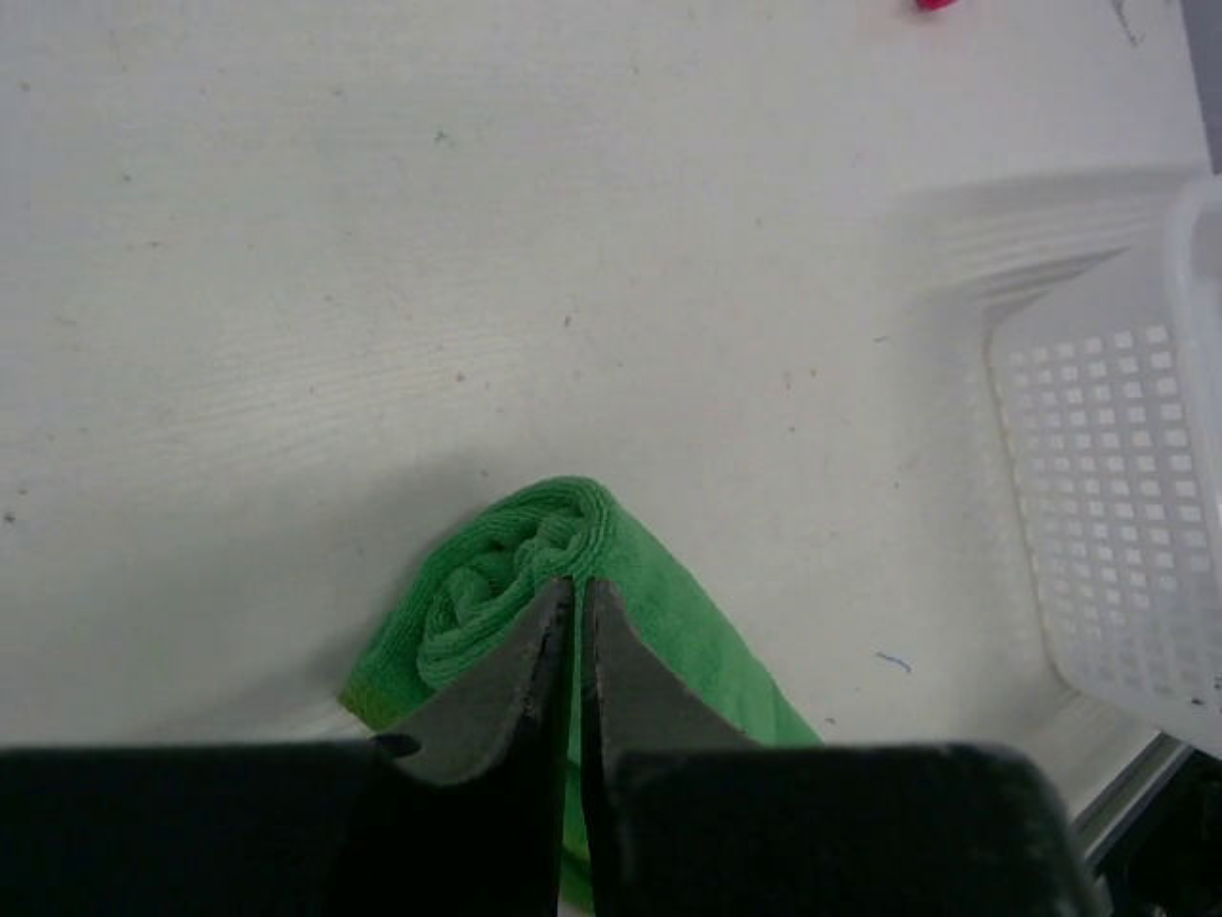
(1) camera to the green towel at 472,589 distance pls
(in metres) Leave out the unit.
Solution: 0.191
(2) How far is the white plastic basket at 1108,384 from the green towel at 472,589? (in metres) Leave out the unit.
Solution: 0.281
